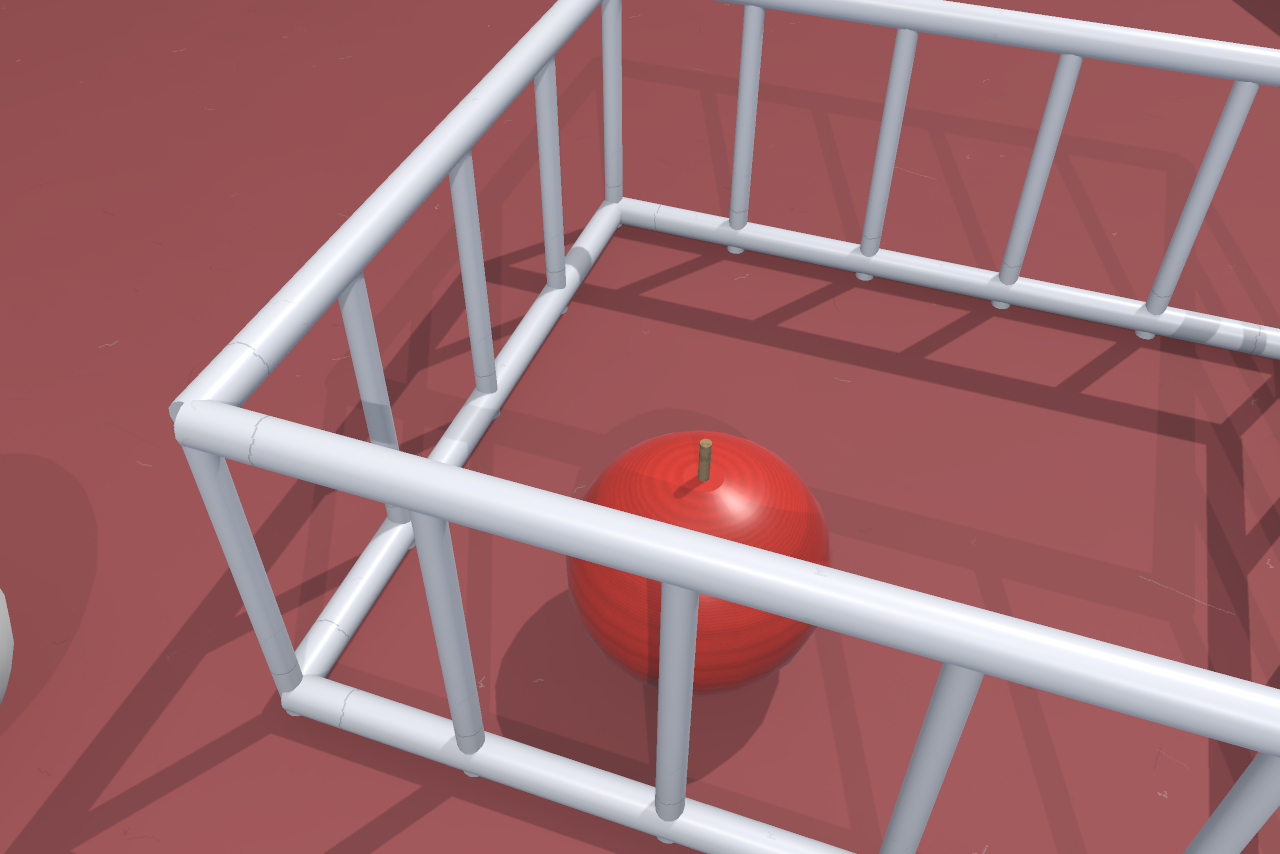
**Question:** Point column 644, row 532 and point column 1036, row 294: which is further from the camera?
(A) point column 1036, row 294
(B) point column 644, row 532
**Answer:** A

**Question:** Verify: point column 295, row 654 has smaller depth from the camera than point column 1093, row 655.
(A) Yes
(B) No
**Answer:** B

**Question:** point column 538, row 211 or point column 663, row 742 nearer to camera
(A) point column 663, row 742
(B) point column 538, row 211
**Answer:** A

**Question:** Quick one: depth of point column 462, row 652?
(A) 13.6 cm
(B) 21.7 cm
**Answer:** B

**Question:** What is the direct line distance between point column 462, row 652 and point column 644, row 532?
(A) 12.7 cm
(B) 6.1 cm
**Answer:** B

